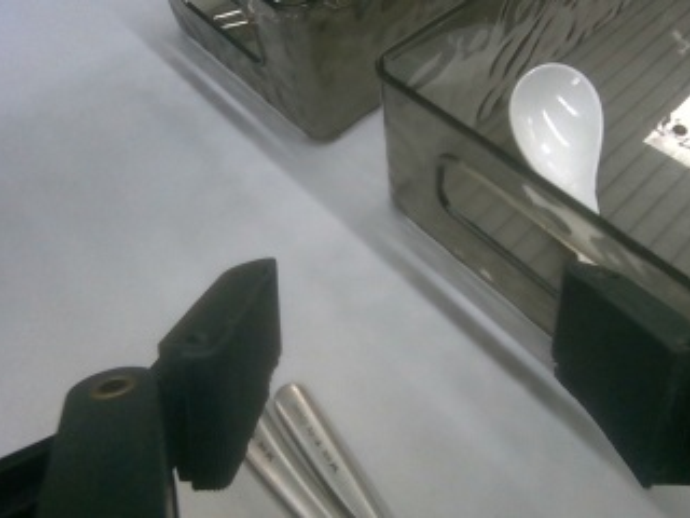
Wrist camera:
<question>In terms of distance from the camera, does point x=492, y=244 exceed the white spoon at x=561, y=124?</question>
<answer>no</answer>
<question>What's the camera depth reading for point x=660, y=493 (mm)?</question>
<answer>151 mm</answer>
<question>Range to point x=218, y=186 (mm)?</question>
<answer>241 mm</answer>
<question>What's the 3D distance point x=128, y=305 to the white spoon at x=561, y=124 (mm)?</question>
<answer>212 mm</answer>
